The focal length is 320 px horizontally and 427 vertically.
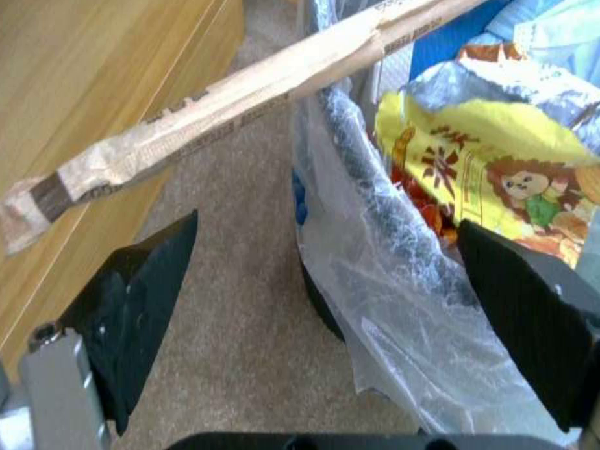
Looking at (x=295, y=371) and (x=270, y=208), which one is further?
(x=270, y=208)

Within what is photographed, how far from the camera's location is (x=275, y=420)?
1.051 feet

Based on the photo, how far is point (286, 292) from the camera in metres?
0.359

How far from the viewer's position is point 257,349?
13.34 inches

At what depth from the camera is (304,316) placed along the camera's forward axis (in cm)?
35.2

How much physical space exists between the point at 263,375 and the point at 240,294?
0.230ft

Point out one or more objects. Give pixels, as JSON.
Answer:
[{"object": "stick", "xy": [252, 98]}]

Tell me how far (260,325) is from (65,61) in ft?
0.920

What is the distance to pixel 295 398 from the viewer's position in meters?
0.327

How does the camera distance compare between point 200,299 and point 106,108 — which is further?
point 200,299

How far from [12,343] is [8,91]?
177 millimetres

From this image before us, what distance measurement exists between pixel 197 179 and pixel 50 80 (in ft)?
0.512

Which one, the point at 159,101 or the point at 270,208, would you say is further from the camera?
the point at 270,208

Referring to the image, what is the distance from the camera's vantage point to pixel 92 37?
327mm

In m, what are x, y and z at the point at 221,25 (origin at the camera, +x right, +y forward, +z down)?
(-0.097, 0.391, -0.184)

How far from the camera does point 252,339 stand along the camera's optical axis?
0.342m

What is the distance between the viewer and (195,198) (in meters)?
0.383

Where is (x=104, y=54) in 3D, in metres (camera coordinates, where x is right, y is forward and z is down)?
(-0.199, 0.323, -0.130)
